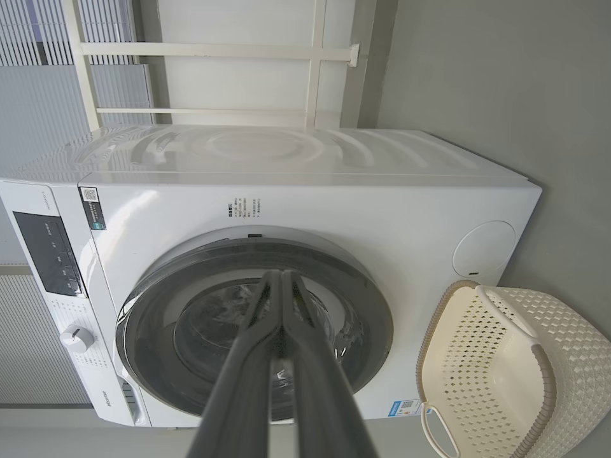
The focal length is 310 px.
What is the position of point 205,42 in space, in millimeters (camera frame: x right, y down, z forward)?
(-332, -627, 1001)

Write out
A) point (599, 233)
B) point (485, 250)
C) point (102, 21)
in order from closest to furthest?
point (599, 233), point (485, 250), point (102, 21)

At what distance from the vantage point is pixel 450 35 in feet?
2.38

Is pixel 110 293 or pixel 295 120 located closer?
pixel 110 293

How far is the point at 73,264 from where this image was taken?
0.44m

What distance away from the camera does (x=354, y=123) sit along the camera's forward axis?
107.7 cm

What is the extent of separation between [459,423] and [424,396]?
0.07 m

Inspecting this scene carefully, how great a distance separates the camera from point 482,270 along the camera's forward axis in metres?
0.55

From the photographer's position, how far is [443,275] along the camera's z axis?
0.55m

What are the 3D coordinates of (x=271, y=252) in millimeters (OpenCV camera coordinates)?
(-46, 33, 422)

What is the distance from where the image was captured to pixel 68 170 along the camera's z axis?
1.411 ft

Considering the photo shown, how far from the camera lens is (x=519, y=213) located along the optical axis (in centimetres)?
50.6

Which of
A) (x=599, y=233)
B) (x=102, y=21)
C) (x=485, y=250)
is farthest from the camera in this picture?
(x=102, y=21)

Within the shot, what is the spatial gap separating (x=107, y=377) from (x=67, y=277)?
24.9 centimetres

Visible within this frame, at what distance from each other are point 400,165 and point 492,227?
17.0 centimetres

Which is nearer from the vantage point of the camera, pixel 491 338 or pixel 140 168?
pixel 140 168

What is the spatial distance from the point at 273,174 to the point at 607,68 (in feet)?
1.45

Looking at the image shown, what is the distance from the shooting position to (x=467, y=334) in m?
0.58

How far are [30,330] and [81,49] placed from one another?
1.37m

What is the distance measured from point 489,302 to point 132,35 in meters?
1.22

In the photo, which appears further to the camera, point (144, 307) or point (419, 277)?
point (419, 277)

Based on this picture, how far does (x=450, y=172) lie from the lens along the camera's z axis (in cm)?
52.1

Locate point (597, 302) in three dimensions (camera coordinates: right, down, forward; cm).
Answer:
(37.3, 9.4, 42.1)
